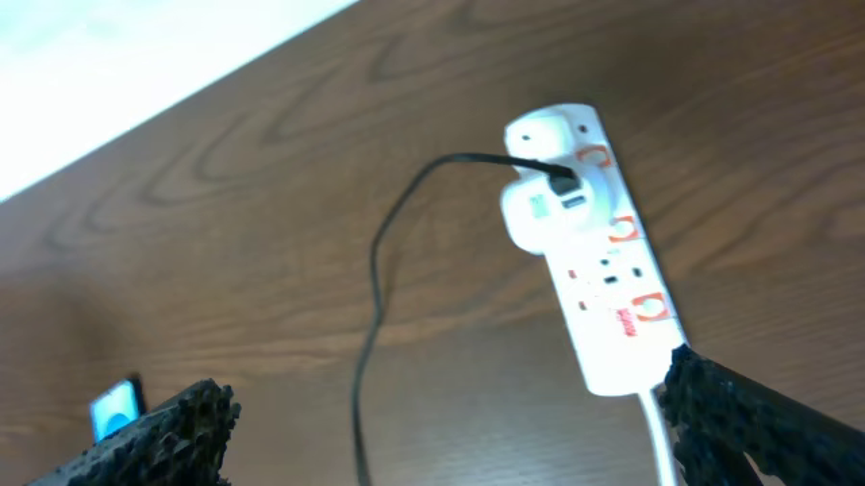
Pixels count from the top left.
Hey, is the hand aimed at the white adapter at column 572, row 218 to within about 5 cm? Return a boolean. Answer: false
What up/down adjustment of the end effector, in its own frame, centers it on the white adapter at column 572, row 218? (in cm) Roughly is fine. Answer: down by 3 cm
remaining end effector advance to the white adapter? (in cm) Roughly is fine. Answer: 19 cm
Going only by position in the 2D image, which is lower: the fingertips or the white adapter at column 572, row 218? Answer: the fingertips
